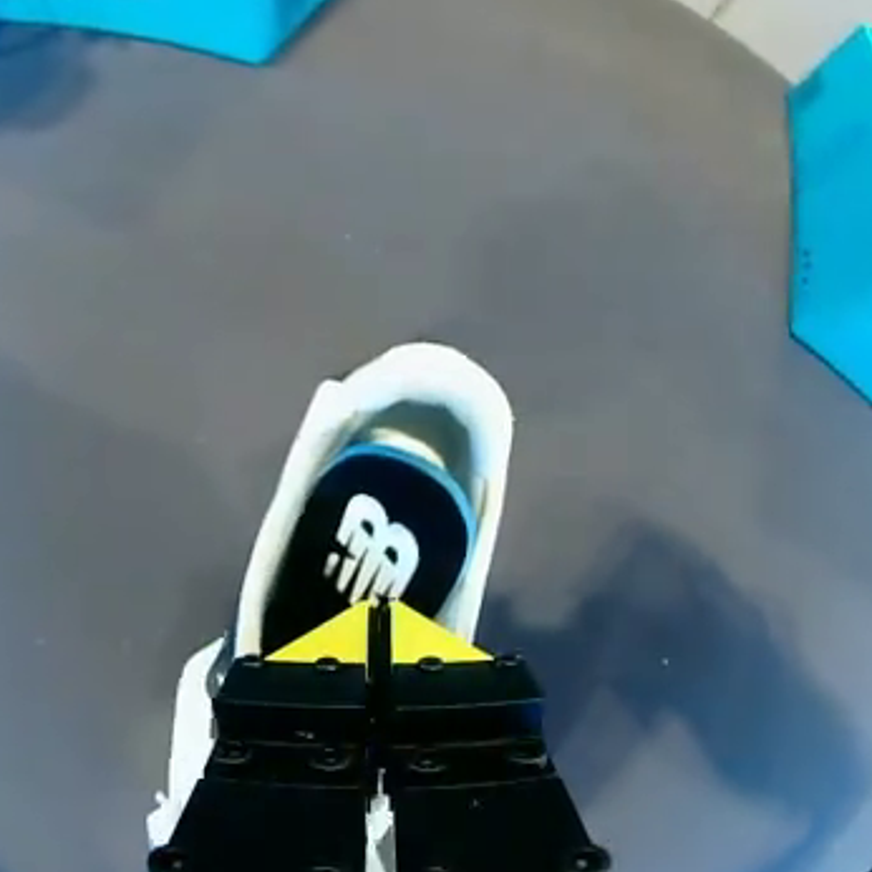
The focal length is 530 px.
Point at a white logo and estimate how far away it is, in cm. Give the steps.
Location: (376, 553)
Opposite edges: (339, 538), (411, 574)
Span in the image = √((411 - 339)² + (574 - 538)²) = 80 px
Physical span ≈ 2.5 cm
Distance = focal length × physical span / span in the image = 530 × 2.5 / 80 = 16.6 cm
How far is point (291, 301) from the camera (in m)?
0.27
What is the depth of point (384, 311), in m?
0.27
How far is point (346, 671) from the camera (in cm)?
8.5
